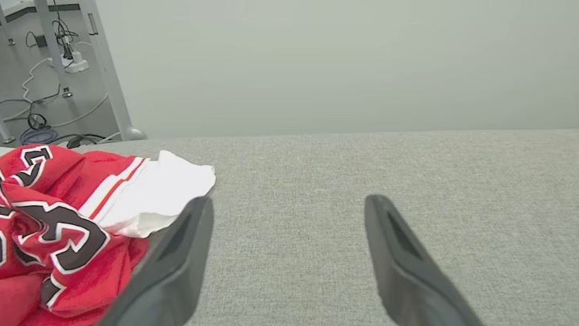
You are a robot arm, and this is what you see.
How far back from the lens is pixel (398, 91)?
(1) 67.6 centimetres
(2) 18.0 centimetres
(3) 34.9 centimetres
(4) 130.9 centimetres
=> (1)
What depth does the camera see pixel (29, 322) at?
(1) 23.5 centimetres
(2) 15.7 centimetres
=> (1)
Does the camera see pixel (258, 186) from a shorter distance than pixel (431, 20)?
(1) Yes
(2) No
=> (1)
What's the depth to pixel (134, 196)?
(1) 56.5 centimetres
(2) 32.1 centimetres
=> (2)
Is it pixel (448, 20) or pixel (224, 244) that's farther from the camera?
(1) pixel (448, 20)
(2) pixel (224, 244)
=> (1)
